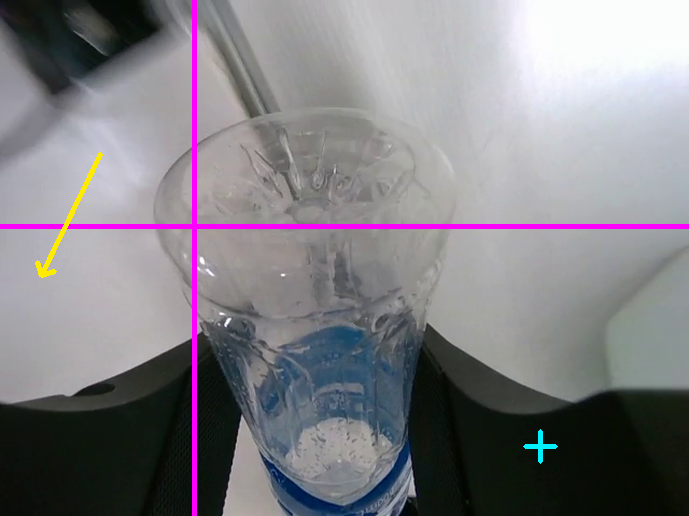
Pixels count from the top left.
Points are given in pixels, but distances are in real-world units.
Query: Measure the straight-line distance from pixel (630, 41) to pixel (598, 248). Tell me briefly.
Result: The distance is about 0.100 m.
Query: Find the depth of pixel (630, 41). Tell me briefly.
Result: I'd estimate 0.173 m.
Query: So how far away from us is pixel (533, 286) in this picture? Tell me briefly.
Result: 0.245 m, roughly.
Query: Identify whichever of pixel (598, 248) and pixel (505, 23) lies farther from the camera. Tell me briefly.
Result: Pixel (598, 248) is more distant.
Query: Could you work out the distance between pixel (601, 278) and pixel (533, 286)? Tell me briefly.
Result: It's about 0.035 m.
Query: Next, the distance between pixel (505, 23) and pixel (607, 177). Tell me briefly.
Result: Straight line: 0.088 m.
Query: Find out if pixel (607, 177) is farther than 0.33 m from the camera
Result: no
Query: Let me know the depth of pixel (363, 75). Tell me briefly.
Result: It's 0.207 m away.
